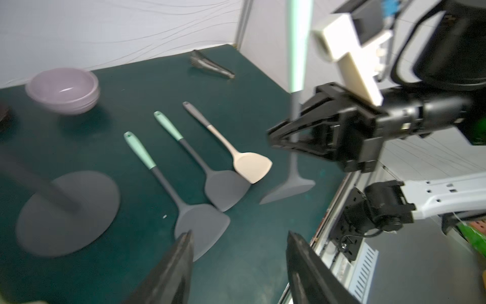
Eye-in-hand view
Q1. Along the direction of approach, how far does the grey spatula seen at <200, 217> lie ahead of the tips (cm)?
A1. 18.0

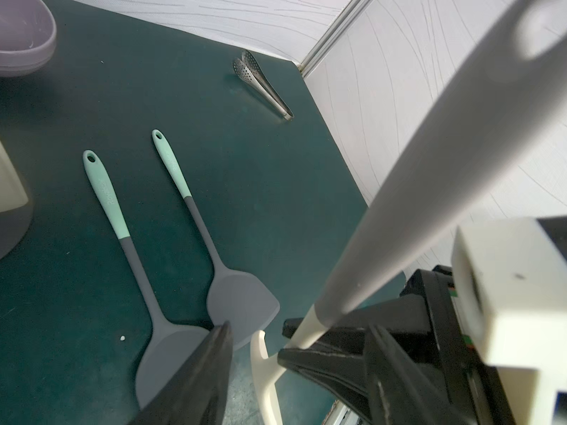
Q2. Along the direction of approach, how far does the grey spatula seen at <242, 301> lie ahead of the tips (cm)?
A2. 17.9

